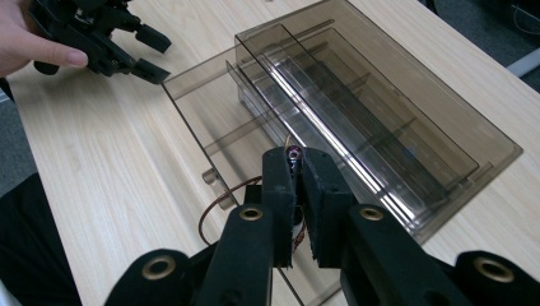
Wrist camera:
Tell me how far into the scene the box at (389, 109) sits, measured from the camera. Reply in plain English.
Answer: In camera coordinates, the box at (389, 109) has a depth of 312mm.
Tell me how far into the scene the open drawer at (208, 111) sits, measured from the camera. Reply in plain English.
Answer: In camera coordinates, the open drawer at (208, 111) has a depth of 348mm.
Tell me how far into the scene point (385, 59) sits, measured from the camera. Reply in plain English.
Answer: In camera coordinates, point (385, 59) has a depth of 291mm.
Tell me how far into the scene point (116, 109) sits, measured from the camera. Reply in plain English.
Answer: In camera coordinates, point (116, 109) has a depth of 344mm.
Tell me how far into the scene point (126, 180) sits, measured from the camera. Reply in plain English.
Answer: In camera coordinates, point (126, 180) has a depth of 304mm.
Tell me how far into the scene point (316, 221) sits, measured from the camera. Reply in plain English.
Answer: In camera coordinates, point (316, 221) has a depth of 80mm.
